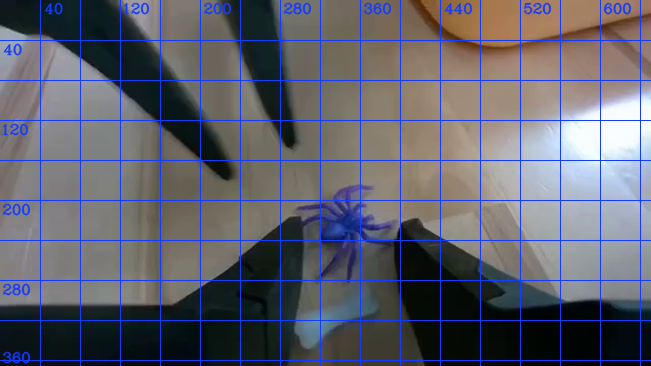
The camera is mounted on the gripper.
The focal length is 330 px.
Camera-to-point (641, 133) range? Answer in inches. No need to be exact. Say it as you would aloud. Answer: five inches
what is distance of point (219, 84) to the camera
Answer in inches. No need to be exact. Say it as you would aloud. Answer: five inches
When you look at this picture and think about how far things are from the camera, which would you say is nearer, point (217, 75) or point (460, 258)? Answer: point (460, 258)
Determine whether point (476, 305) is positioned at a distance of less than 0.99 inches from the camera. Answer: nope
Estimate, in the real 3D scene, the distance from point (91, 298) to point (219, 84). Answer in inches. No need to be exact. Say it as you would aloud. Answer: four inches
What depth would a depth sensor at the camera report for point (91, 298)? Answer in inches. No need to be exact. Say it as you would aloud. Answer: four inches
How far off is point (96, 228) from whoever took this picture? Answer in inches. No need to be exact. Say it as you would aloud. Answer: four inches
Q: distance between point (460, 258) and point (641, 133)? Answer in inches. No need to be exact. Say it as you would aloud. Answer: four inches
